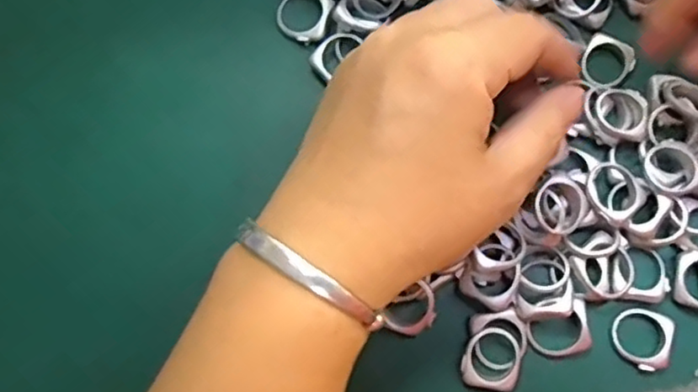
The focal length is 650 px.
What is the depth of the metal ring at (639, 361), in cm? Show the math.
Edges: (610, 334), (675, 334)
Real size: about 2.4 cm
Apparent size = 675 - 610 = 65 px
Distance from the camera = focal length * real size / apparent size = 650 * 2.4 / 65 = 24.0 cm
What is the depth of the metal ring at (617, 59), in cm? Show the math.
Edges: (600, 32), (600, 89)
Real size: about 2.3 cm
Apparent size = 89 - 32 = 57 px
Distance from the camera = focal length * real size / apparent size = 650 * 2.3 / 57 = 26.2 cm
